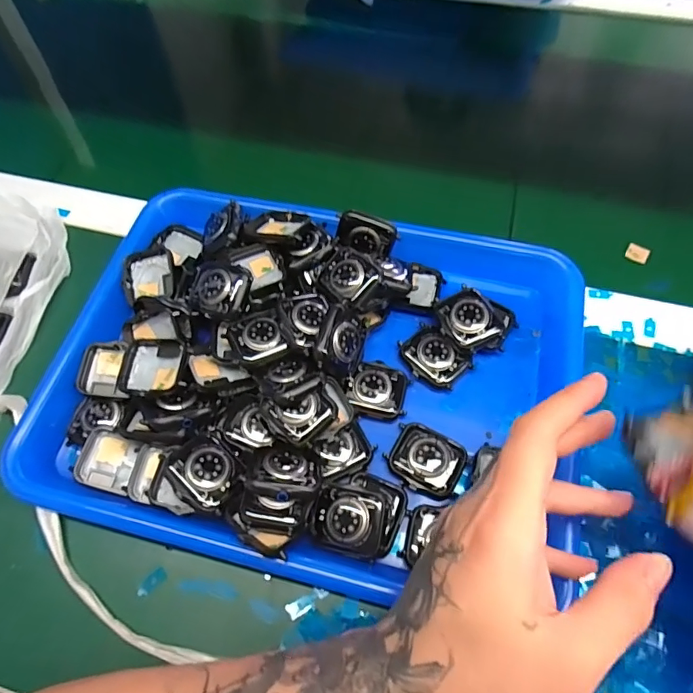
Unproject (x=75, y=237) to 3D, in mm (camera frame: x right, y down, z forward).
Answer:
(-228, -91, 394)

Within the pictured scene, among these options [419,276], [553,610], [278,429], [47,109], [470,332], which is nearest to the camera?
[553,610]

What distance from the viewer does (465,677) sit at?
16.7 centimetres

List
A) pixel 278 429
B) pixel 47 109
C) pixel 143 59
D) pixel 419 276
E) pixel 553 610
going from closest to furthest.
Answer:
1. pixel 553 610
2. pixel 278 429
3. pixel 419 276
4. pixel 47 109
5. pixel 143 59

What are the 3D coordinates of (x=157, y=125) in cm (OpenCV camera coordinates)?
(-84.9, -98.8, 211.2)

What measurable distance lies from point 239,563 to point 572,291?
27.3 centimetres

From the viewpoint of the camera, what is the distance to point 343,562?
0.870 feet

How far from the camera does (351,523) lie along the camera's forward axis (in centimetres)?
26.6

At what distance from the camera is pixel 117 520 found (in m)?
0.273

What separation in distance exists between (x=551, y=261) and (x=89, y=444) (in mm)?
331

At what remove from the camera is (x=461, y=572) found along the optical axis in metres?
0.179

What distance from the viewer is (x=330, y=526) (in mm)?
268

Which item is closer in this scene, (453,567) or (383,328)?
(453,567)

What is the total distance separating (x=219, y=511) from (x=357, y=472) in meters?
0.084

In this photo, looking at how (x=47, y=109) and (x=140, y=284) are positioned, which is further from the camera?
(x=47, y=109)

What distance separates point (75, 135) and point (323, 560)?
1.053 metres

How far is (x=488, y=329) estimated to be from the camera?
32.0 centimetres

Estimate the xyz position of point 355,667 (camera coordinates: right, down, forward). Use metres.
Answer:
(0.003, 0.128, 0.187)

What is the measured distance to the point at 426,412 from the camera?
0.314m

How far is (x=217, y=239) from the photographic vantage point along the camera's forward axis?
1.147 feet

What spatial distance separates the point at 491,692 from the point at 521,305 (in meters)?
0.251

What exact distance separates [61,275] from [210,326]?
0.480 ft

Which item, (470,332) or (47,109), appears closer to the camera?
(470,332)
